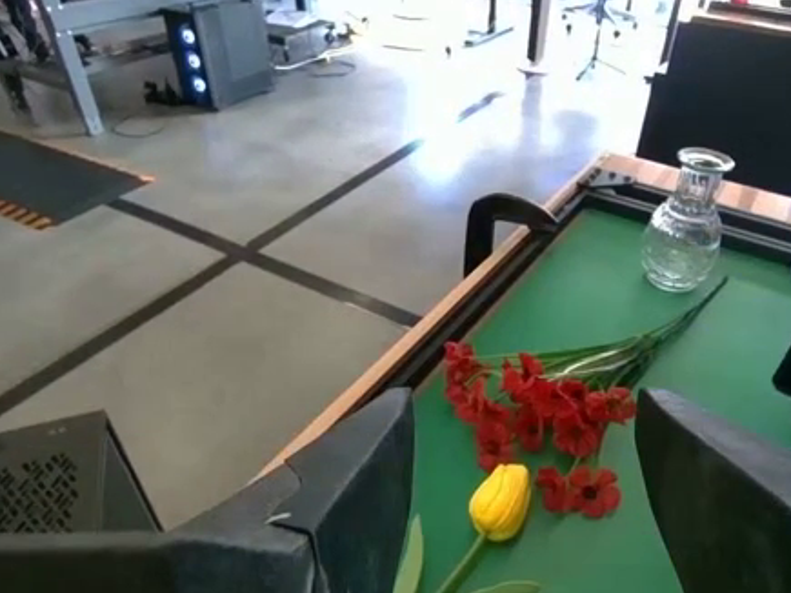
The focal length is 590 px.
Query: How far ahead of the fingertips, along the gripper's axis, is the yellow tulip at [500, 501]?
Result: 212 mm along the approach axis.
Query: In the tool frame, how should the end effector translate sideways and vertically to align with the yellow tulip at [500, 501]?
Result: Move the gripper 8 mm right and 181 mm down.
